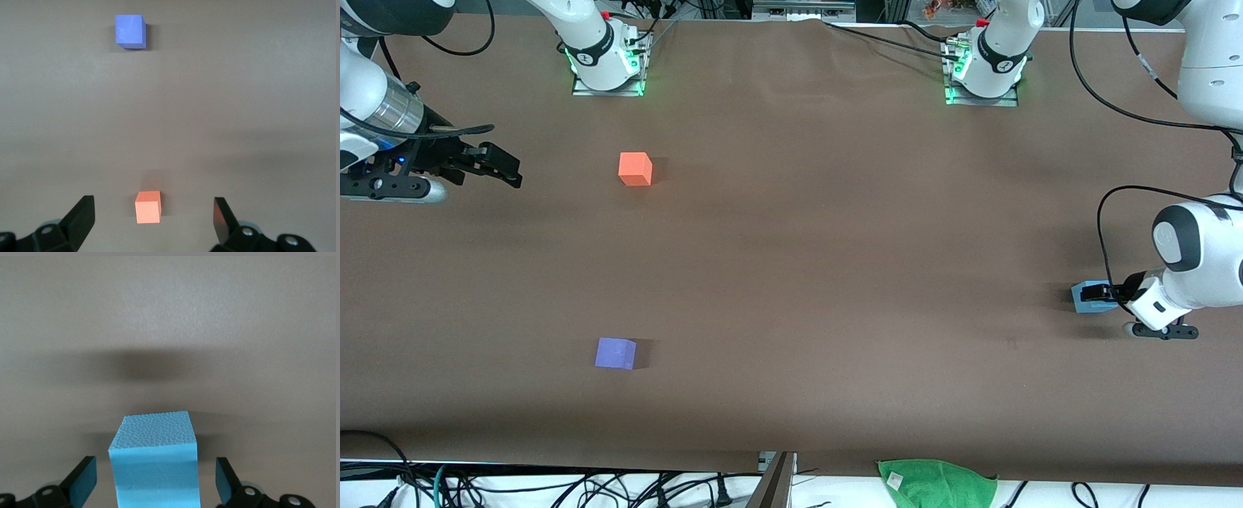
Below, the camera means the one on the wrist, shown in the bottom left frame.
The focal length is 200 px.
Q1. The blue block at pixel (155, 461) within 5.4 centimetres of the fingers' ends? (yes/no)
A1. Yes

